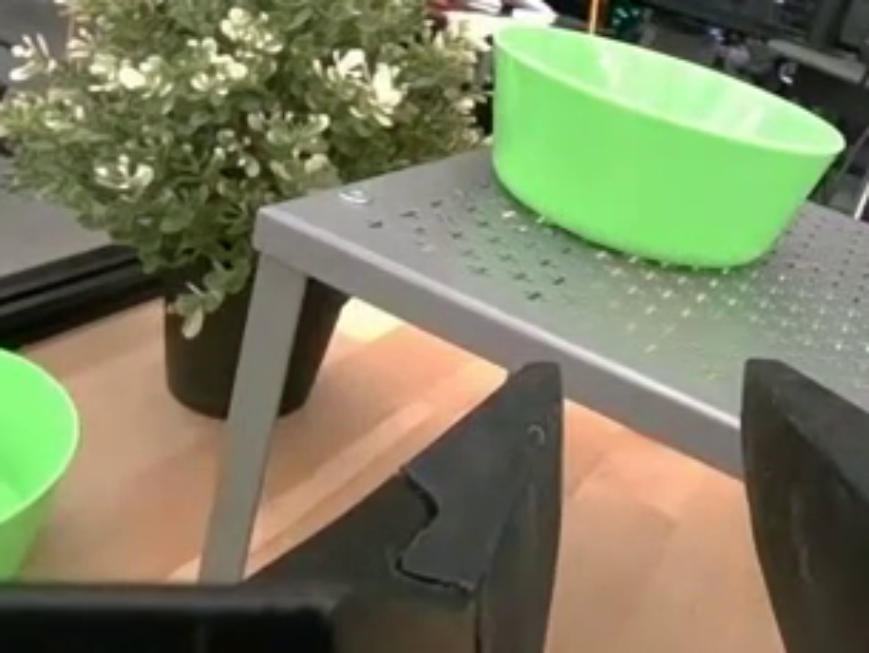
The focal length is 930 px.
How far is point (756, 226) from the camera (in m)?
0.284
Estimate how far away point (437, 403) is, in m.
0.468
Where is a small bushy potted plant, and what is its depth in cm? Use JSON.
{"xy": [255, 81], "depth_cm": 31.4}
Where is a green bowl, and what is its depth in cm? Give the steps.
Location: (662, 158)
Opposite edges: (497, 111), (803, 199)
Size in the image = √((803 − 497)² + (199 − 111)²) = 318 px
Real size ≈ 9.8 cm
Distance = focal length × real size / size in the image = 930 × 9.8 / 318 = 28.7 cm
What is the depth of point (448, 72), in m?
0.355
